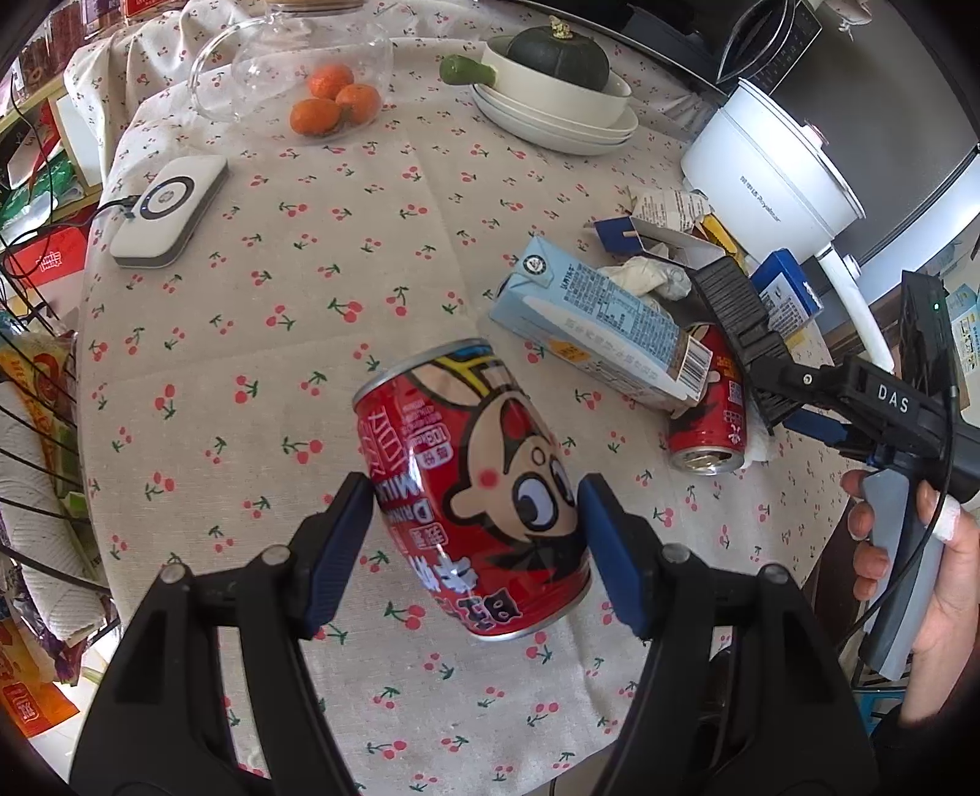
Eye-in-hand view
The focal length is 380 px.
### Exceeds 2 cm in width: the red cartoon milk can? (yes/no)
Yes.

### hey which is further back, the light blue carton or the red cartoon milk can
That would be the light blue carton.

### Work out how far the cherry-print tablecloth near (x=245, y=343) is from the camera's viewpoint. [cm]
The depth is 16.3 cm.

